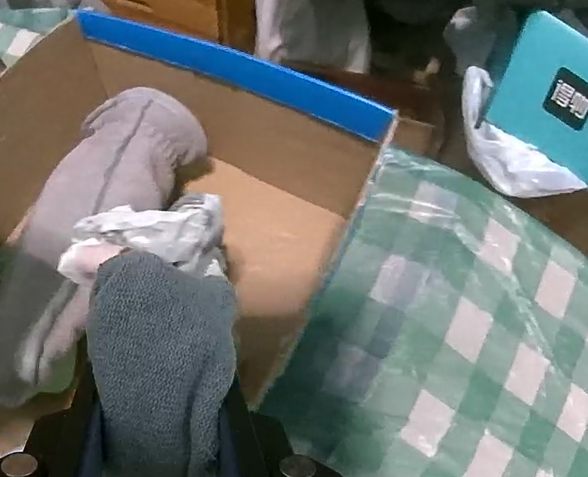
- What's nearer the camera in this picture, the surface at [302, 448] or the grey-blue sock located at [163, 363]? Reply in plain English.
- The grey-blue sock located at [163, 363] is closer to the camera.
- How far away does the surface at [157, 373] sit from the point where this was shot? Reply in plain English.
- About 3.9 in from the camera.
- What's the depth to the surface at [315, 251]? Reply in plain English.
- That's 12.5 in.
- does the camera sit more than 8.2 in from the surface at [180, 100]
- Yep
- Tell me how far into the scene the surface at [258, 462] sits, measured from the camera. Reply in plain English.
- I'd estimate 3.2 in.
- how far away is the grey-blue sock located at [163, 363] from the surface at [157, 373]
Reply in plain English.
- My estimate is 0.1 in.
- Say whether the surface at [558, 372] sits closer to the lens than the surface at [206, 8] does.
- Yep
